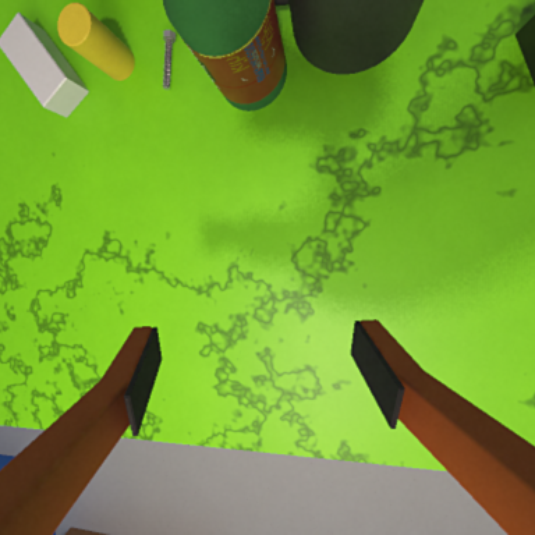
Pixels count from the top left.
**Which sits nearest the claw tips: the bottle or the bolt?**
The bottle.

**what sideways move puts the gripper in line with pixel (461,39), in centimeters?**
Right: 14.1 cm.

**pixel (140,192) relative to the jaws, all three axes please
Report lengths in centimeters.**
Left: 9.1 cm, up: 2.3 cm, forward: 18.5 cm.

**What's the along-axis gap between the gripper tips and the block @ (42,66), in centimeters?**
20.5 cm.

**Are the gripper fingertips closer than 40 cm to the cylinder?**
Yes.

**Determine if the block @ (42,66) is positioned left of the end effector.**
Yes.

